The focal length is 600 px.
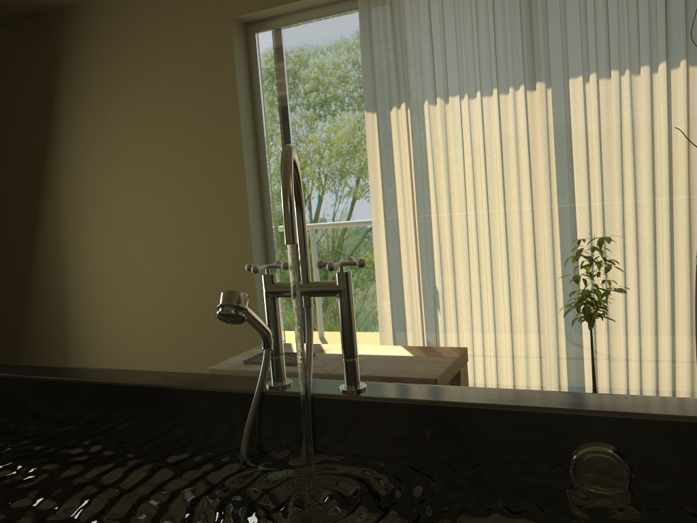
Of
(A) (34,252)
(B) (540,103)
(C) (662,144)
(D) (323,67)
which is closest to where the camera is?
(C) (662,144)

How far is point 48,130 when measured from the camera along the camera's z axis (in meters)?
4.43

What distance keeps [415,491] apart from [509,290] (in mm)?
2278

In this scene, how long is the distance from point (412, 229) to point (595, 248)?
1.14 m

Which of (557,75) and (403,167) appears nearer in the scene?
(557,75)

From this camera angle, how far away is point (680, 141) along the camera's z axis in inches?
108

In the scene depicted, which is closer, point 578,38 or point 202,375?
point 202,375

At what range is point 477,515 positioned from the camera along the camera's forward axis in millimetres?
871

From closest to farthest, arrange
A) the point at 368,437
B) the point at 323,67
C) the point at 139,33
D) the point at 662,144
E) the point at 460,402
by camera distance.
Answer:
the point at 460,402
the point at 368,437
the point at 662,144
the point at 323,67
the point at 139,33

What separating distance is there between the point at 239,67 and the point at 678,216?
2.60 m

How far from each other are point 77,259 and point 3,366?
3.06 metres

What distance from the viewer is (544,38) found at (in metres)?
2.93

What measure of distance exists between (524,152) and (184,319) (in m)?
2.45

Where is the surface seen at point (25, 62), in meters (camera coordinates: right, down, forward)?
(-2.39, -1.40, 4.46)

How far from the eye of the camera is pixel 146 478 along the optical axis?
109 cm

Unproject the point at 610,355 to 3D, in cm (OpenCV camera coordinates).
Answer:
(128, 51, 295)

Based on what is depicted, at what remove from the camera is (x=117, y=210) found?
4.23 metres

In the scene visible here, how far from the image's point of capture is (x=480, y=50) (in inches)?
121

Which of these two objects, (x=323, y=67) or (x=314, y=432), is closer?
(x=314, y=432)

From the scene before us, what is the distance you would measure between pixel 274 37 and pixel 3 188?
100 inches

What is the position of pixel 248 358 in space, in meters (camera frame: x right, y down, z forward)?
(-0.49, 0.52, 2.97)

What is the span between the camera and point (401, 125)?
10.7 ft

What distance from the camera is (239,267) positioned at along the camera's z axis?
3.85 meters
